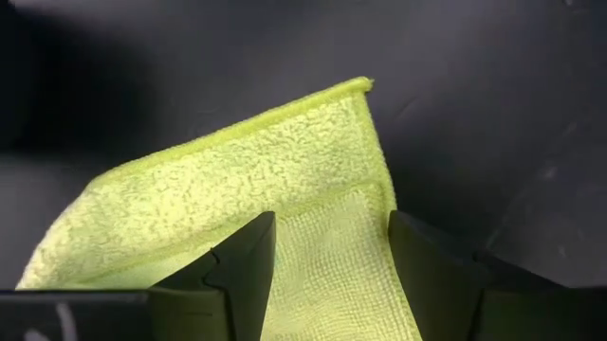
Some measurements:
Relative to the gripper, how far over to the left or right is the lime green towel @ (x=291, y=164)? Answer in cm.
left: 1.6 centimeters
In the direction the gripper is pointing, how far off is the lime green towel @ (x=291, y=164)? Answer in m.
about 0.023 meters
